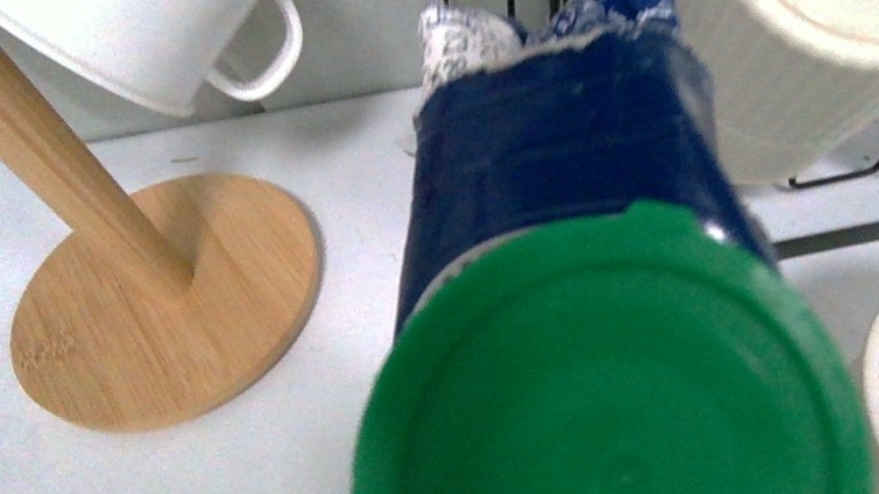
Q: Is it true that the green cap at (x=615, y=427) is anywhere but the right half of the image? Format: JSON
A: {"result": "no"}
Q: To move the green cap at (x=615, y=427) farther from the middle of the picture, which way would it have to go, left or right? Format: JSON
A: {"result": "right"}
